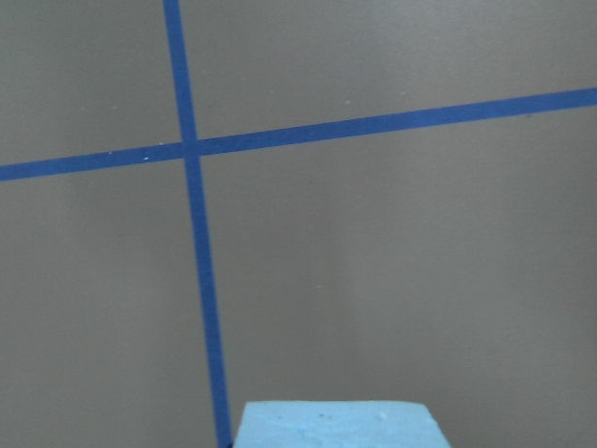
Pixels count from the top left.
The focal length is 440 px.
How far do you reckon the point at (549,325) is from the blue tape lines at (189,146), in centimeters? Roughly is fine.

23 cm

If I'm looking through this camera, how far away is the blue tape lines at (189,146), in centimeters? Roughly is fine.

27 cm

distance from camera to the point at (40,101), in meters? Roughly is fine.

0.28 m

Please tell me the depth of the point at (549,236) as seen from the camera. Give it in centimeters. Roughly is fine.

25 cm

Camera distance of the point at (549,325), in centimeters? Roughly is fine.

25 cm

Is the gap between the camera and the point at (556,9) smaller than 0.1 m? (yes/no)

no

